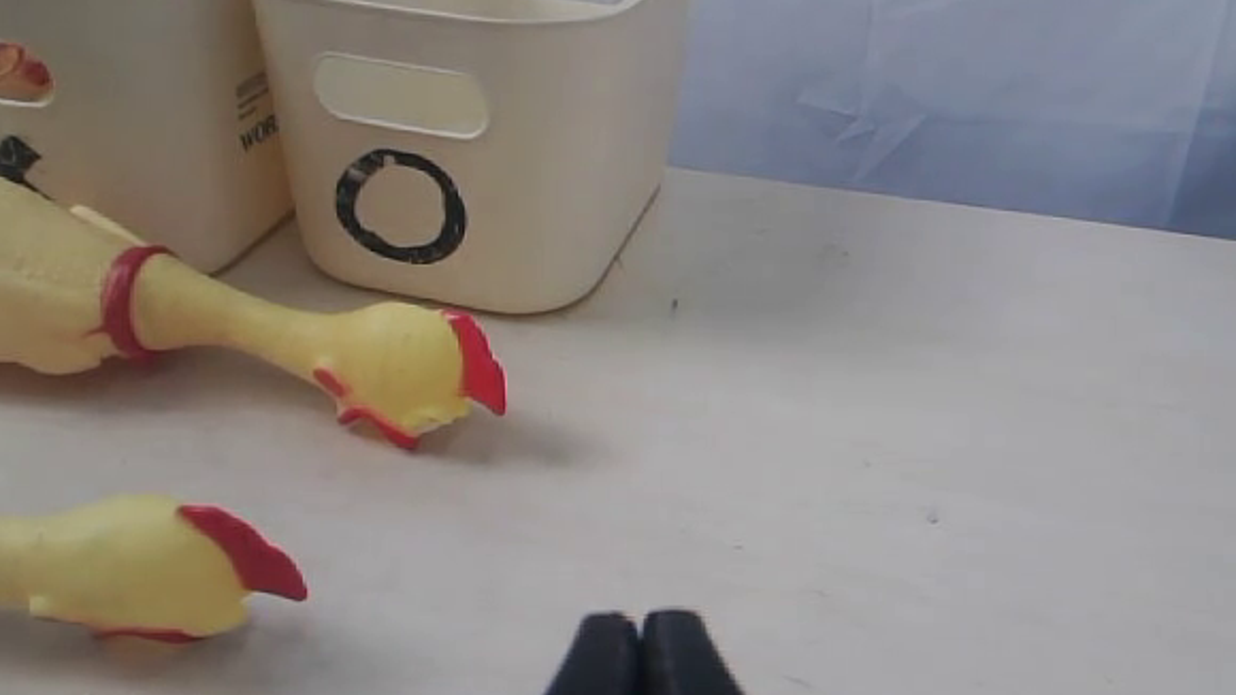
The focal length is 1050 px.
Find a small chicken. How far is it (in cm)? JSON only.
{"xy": [148, 568], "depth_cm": 29.9}
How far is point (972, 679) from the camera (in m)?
0.348
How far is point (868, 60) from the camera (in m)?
0.747
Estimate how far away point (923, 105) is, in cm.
75.4
